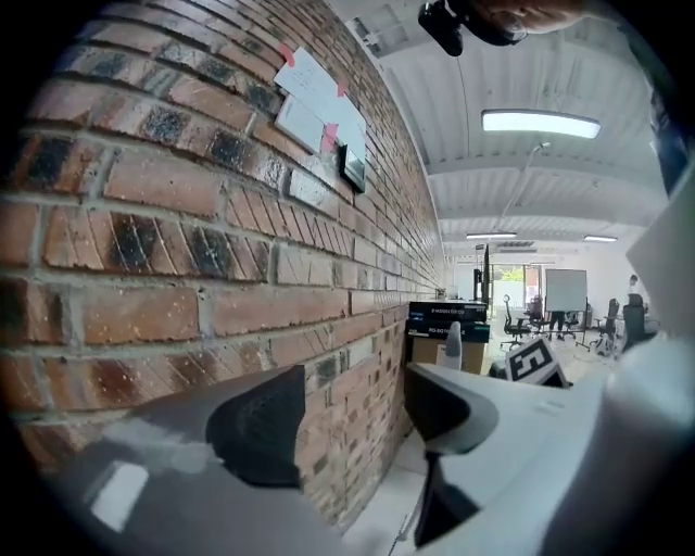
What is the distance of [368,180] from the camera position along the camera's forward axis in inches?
16.10

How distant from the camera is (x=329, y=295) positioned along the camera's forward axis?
0.934ft

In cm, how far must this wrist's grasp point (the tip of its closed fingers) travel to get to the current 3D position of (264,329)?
13.5

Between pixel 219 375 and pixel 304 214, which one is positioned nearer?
pixel 219 375

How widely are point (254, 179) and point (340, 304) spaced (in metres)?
0.242

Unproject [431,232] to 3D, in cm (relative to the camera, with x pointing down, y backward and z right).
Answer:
(-57.7, -170.2, 89.0)

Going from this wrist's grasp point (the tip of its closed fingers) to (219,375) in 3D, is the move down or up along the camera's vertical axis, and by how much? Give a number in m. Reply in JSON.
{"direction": "down", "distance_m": 0.042}

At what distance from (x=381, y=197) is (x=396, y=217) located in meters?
0.152

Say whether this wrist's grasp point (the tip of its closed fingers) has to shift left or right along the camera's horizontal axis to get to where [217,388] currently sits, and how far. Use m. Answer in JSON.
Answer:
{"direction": "left", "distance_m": 0.062}

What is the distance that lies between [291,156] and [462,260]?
461.2cm

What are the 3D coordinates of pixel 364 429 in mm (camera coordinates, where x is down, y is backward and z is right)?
(450, -413, 37)

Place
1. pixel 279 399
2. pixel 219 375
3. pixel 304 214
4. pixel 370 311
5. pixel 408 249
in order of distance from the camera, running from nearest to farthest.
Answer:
pixel 279 399, pixel 219 375, pixel 304 214, pixel 370 311, pixel 408 249

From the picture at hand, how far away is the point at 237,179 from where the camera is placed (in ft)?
0.473

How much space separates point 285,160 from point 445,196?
320.3cm

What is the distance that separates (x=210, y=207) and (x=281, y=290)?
12.6 centimetres

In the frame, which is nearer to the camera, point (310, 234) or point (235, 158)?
point (235, 158)

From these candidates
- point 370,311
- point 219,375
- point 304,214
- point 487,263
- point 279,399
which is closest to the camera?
point 279,399

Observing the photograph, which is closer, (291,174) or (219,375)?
(219,375)

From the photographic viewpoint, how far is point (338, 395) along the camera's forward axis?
0.305 metres

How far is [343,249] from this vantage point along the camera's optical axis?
0.316 m

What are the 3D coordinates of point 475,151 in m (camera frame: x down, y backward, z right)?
(-1.632, -1.410, 1.506)

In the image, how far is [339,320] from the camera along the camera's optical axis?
309 mm

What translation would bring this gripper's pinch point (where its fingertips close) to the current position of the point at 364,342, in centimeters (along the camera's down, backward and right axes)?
(9.1, -28.4, 2.2)

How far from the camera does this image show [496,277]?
319.9 cm

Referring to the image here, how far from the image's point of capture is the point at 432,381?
6.4cm

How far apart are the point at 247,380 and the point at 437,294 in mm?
2489

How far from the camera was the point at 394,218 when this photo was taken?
0.589 m
